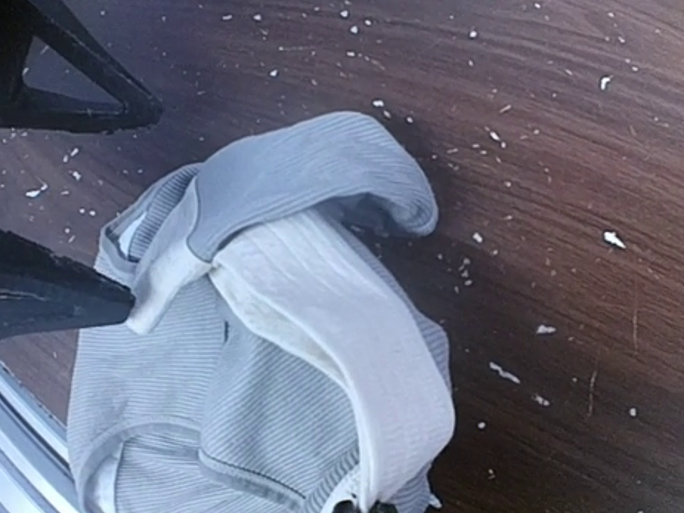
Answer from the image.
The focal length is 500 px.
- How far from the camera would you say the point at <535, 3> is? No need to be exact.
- Approximately 20 cm.
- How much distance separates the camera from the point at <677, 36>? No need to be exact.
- Approximately 18 cm.
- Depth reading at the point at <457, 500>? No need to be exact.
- Approximately 16 cm.
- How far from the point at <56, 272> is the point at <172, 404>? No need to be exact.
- Approximately 9 cm.
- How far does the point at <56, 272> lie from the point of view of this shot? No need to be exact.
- Approximately 11 cm.
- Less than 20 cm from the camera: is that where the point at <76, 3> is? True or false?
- False.
